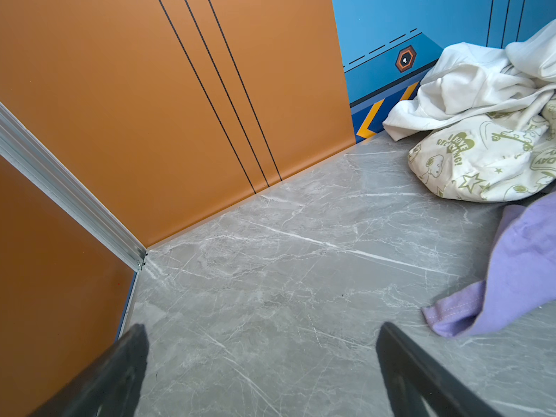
| lateral move to align with the cloth at x=496, y=156 | right by 288 millimeters |
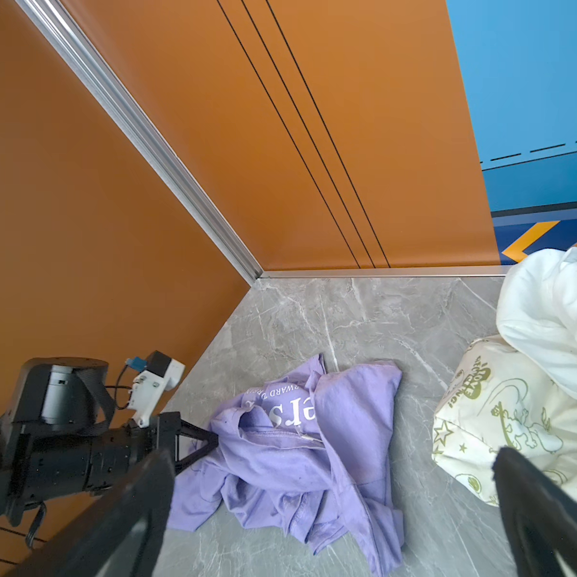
| lateral move to align with the cloth at x=297, y=465 | left by 40 millimeters |
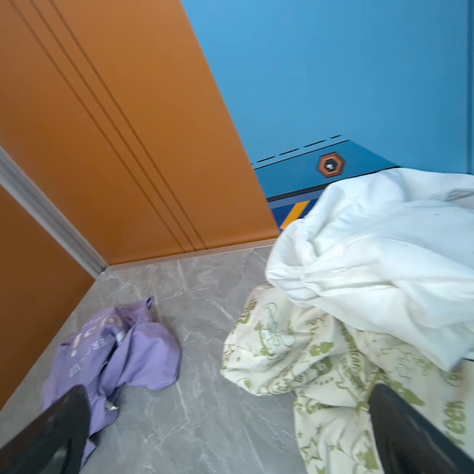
| lateral move to align with the cloth at x=122, y=349 | left by 177 millimeters |
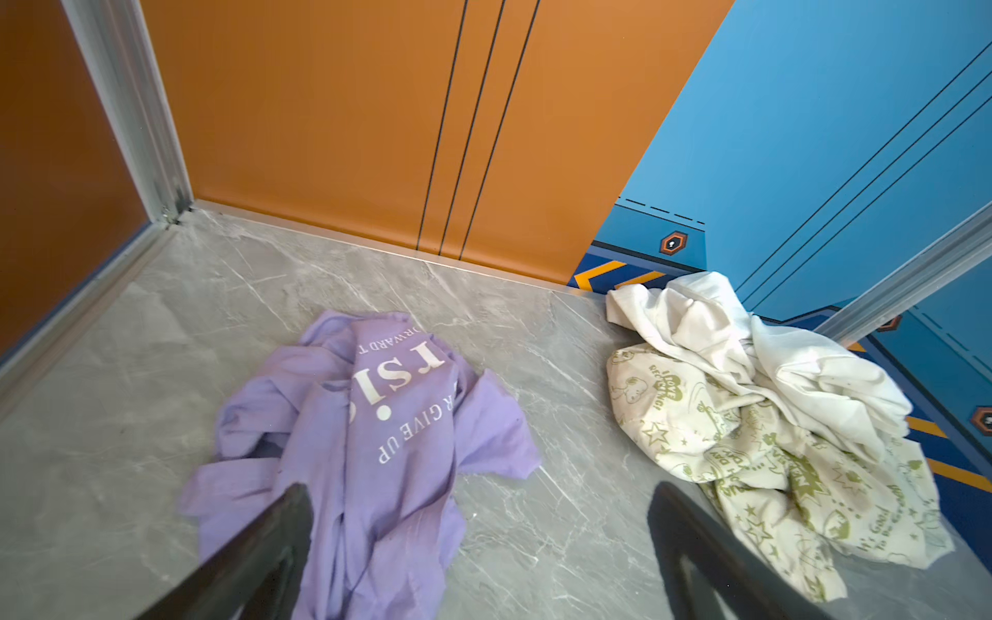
| lateral move to align with the cloth at x=367, y=412 | left by 89 millimeters |
